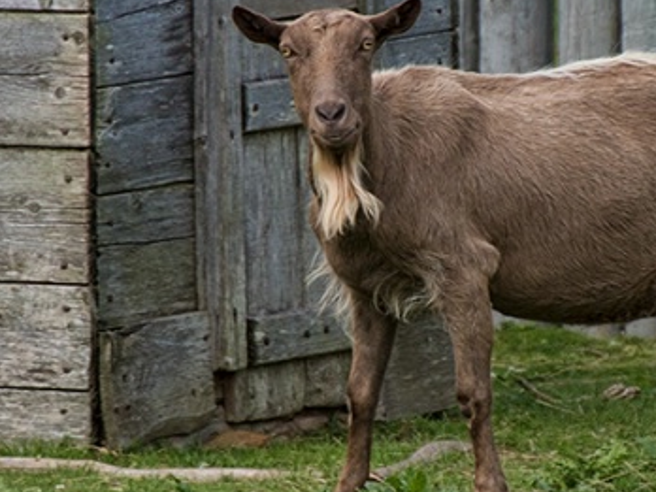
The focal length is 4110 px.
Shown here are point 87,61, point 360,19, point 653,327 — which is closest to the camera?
point 360,19

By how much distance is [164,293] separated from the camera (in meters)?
19.3

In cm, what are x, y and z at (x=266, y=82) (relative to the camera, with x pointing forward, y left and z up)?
(2015, 30, 80)

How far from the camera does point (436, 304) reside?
16028 mm

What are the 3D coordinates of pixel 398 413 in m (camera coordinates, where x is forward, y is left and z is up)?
(21.38, -0.37, -0.87)

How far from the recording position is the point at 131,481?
17.2m

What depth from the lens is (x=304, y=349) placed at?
67.6 feet

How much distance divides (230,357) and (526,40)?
7.19 m

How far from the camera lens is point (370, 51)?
611 inches

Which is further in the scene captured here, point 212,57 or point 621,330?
point 621,330

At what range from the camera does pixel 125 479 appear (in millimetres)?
17378

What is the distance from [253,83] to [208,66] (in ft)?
2.03

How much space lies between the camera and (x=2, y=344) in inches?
738

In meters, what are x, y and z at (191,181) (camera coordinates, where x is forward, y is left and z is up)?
(19.46, 0.65, 0.30)

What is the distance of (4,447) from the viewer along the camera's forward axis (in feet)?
61.1

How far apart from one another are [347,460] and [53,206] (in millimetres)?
2851

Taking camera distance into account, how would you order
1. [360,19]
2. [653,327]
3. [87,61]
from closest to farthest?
[360,19], [87,61], [653,327]

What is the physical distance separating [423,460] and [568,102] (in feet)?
7.81

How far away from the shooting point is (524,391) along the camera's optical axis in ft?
74.0

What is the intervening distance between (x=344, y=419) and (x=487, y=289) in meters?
5.38

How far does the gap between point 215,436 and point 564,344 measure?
6.03 m

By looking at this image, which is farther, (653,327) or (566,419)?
(653,327)

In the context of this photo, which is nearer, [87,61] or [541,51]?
[87,61]
